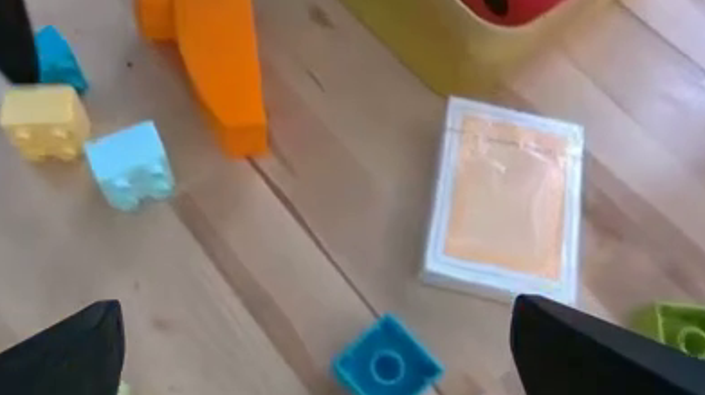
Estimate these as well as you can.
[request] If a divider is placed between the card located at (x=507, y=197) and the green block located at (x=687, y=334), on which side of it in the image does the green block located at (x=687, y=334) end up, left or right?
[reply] right
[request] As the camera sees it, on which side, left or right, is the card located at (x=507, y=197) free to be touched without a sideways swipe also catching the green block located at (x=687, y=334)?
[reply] left
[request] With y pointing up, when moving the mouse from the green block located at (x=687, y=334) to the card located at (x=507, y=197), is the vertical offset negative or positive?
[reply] positive
